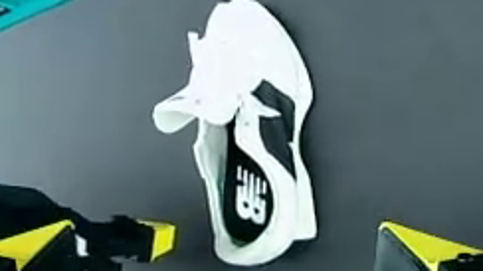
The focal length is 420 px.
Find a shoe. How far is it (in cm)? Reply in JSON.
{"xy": [246, 125], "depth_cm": 39.2}
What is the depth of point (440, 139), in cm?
38.6
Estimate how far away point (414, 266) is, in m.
0.09
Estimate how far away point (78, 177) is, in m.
0.61
